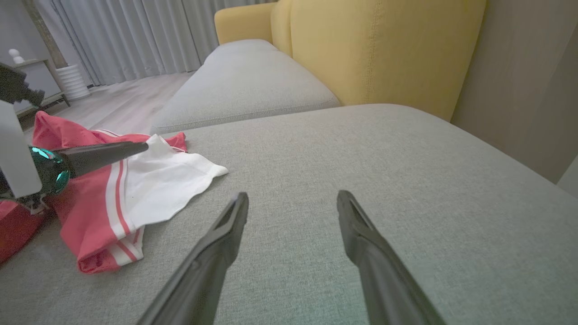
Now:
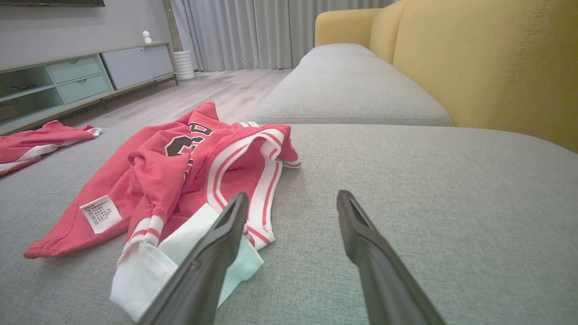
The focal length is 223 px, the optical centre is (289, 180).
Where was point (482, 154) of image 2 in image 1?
[345, 127]
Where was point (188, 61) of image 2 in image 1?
[78, 77]
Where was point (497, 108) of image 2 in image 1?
[367, 85]
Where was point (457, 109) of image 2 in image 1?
[341, 90]
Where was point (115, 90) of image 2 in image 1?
out of view
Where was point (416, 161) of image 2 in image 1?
[291, 144]
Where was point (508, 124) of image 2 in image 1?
[378, 97]
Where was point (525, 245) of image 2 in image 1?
[365, 194]
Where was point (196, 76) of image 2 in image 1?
[92, 93]
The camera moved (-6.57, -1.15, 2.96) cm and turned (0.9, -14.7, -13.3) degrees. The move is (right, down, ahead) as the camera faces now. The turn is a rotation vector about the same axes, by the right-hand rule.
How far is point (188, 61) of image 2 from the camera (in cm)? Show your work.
Same point in image 1: (78, 77)
Lens distortion: too large to triangulate
Estimated depth: about 305.5 cm
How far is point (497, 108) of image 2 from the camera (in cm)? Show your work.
Same point in image 1: (367, 85)
Lens distortion: too large to triangulate
Estimated depth: about 47.6 cm
